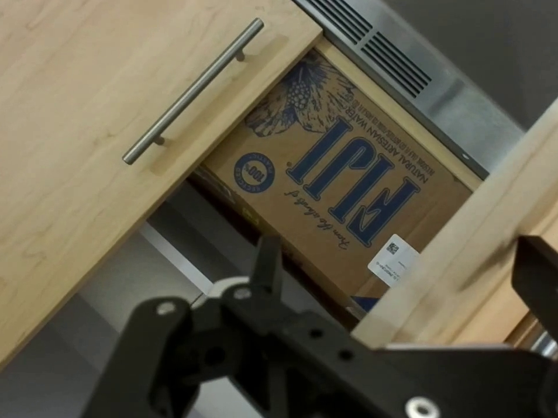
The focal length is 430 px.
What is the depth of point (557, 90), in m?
0.421
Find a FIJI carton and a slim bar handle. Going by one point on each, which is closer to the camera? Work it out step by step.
FIJI carton: pixel (340, 169), depth ≈ 48.7 cm
Slim bar handle: pixel (194, 90), depth ≈ 43.1 cm
Comparison: 43.1 < 48.7
Closer: slim bar handle
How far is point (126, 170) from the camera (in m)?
0.445
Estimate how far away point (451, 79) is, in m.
0.477
